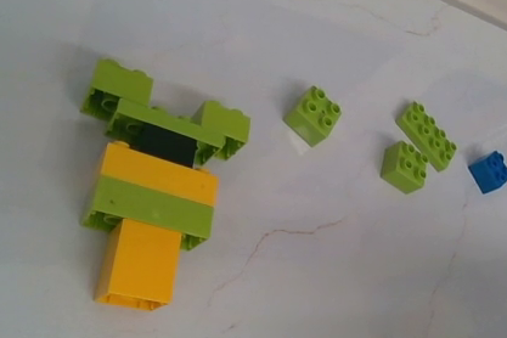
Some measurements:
Question: If I put my fingers on the right side of the half-built carrot near x=150, y=204, from the camera's view, are they between the half-built carrot near x=150, y=204 and the blue brick near x=490, y=173?
Answer: yes

Question: If the blue brick near x=490, y=173 is towed to the left on screen, is it being pulled toward the loose lime green bricks near x=401, y=164?
Answer: yes

Question: If the picture stays fixed, which way must the frame move to put the half-built carrot near x=150, y=204 in the centre, left or right?
Answer: left

Question: Would the camera flash's light be stronger by the time it reached the loose lime green bricks near x=401, y=164 than at the half-built carrot near x=150, y=204?
Answer: no

Question: If the camera moved only as far as the half-built carrot near x=150, y=204 is away, would it still fall short of the blue brick near x=490, y=173?
Answer: yes

